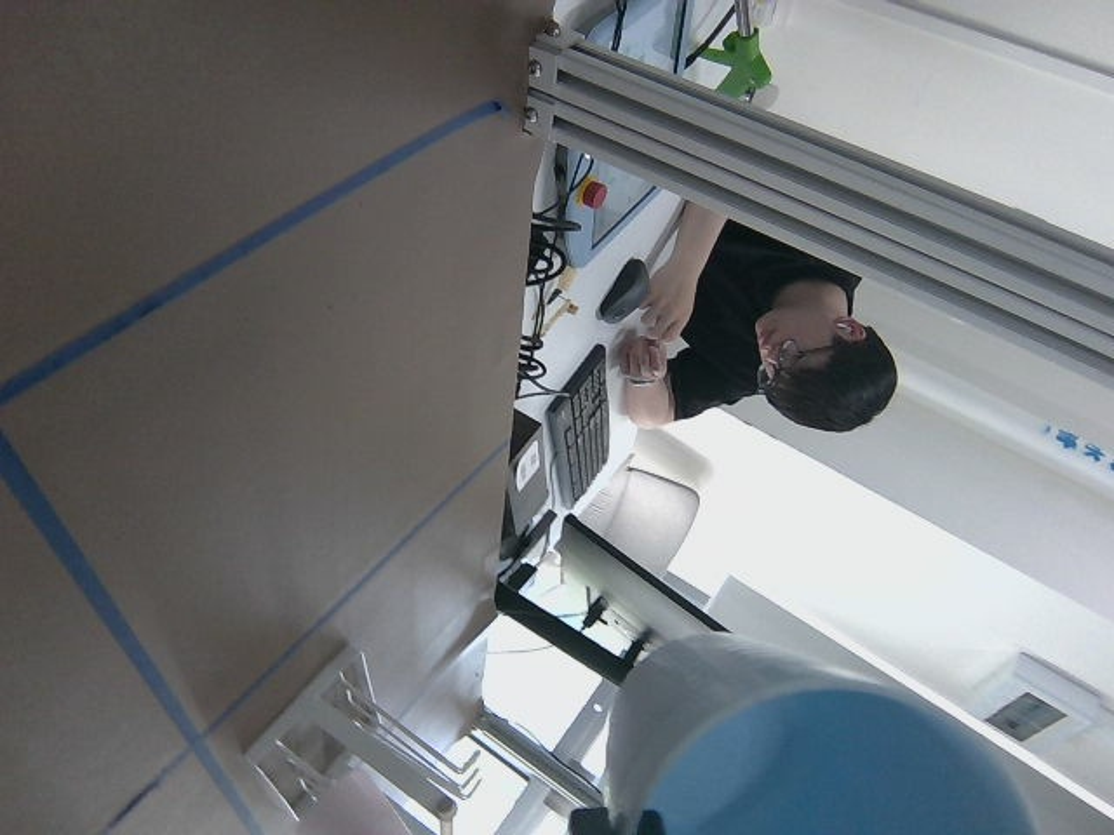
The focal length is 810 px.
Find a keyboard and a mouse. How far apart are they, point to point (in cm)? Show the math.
Keyboard: pixel (578, 425), depth ≈ 134.0 cm
Mouse: pixel (629, 291), depth ≈ 118.7 cm
Offset in the image plane ≈ 20.9 cm
Depth offset = 134.0 − 118.7 = 15.3 cm
Total distance = √(offset in the image plane² + depth offset²) = √(20.9² + 15.3²) = 25.9 cm
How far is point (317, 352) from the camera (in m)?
0.49
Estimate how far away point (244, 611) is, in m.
0.57
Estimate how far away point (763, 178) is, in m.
0.47
